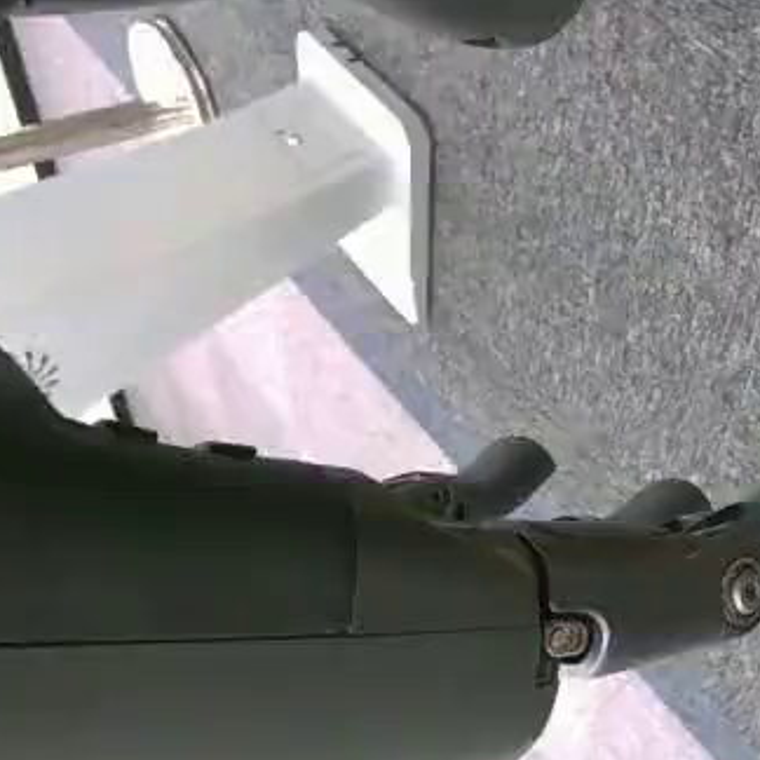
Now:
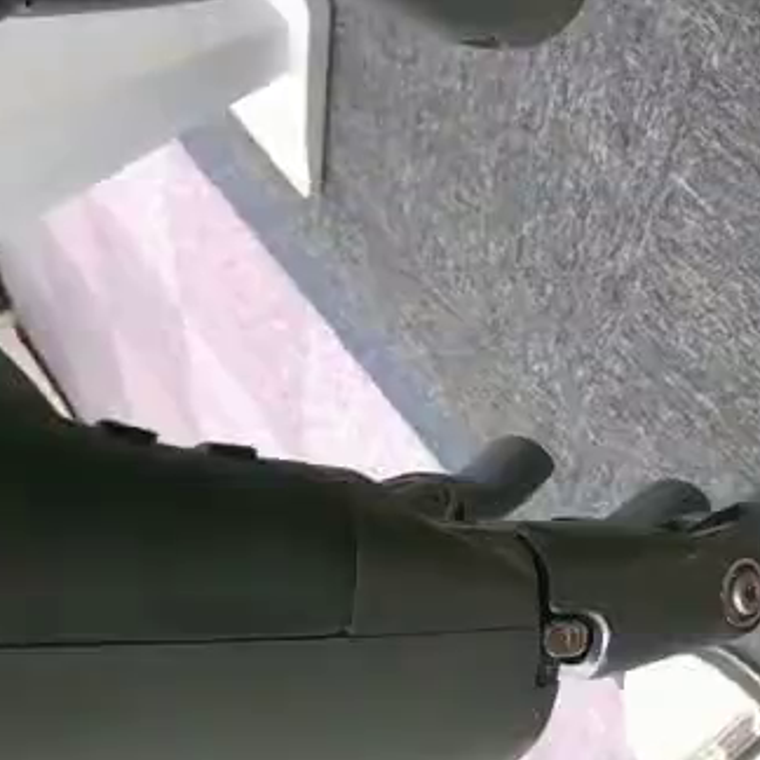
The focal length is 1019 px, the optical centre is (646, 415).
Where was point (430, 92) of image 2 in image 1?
[529, 211]
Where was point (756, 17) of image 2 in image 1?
out of view
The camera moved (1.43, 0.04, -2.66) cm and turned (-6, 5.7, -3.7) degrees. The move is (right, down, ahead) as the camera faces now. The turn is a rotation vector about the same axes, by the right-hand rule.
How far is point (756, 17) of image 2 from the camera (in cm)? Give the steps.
Same point in image 1: out of view, so can't triangulate
Depth by eye ≈ 72.7 cm
